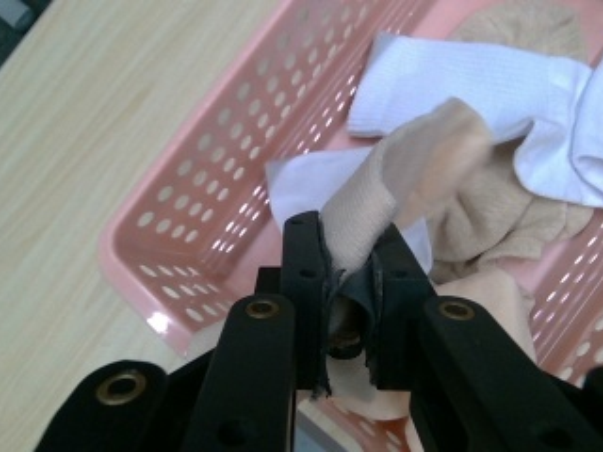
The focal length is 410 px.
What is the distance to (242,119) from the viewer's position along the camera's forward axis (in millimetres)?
205

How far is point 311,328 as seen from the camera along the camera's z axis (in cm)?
8.3

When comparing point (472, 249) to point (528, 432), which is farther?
point (472, 249)

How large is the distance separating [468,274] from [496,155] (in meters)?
0.065

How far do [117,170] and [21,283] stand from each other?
0.100 m

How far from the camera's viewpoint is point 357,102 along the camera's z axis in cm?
23.9

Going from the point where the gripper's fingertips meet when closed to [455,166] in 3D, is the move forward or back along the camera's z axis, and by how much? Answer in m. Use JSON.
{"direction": "forward", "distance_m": 0.033}

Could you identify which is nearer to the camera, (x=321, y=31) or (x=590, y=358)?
(x=590, y=358)

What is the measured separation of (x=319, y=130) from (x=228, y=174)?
6.4cm

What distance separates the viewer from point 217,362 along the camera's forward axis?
6.0 centimetres

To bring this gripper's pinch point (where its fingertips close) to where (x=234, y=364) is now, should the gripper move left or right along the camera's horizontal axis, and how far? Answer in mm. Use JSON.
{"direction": "left", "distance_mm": 19}

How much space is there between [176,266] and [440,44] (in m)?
0.197

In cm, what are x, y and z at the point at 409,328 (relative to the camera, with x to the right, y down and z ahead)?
(2.2, 2.1, 8.2)

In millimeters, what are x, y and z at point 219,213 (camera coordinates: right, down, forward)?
(-49, -7, 244)

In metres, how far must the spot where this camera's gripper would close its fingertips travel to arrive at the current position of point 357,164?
0.124

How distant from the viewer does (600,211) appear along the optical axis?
21.9 centimetres

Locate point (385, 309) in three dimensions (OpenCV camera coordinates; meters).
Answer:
(0.017, 0.017, 0.082)

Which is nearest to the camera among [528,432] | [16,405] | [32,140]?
[528,432]

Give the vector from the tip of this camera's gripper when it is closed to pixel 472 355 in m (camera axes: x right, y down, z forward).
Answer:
(0.016, 0.012, -0.052)

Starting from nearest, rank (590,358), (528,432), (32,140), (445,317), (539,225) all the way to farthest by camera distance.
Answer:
(528,432), (445,317), (590,358), (539,225), (32,140)

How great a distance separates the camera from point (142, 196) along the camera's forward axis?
0.588 ft

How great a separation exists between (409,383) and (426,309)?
0.019 metres

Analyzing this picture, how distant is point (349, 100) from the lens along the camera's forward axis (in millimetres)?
251

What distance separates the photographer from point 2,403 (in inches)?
10.31

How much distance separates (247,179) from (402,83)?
10.6 cm

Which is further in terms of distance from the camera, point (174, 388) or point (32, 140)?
point (32, 140)

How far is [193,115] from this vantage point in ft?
0.590
